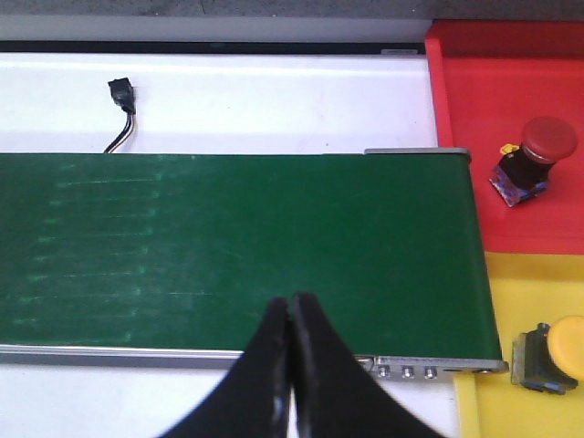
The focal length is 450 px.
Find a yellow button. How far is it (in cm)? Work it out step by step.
Position in the image: (567, 333)
Edge pixels: (565, 317), (565, 373)
Size in the image = 373 − 317 = 56 px
Physical size ≈ 3.3 cm
Distance = focal length × physical size ÷ size in the image = 450 × 3.3 ÷ 56 = 26.5 cm
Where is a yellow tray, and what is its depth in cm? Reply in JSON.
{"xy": [536, 287], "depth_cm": 35.7}
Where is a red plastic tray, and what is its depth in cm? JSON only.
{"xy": [502, 73], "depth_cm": 46.0}
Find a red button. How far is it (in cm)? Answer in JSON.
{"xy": [550, 137], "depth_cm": 33.2}
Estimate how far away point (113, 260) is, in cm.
31.2
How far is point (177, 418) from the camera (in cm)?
32.7
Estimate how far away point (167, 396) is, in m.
0.33
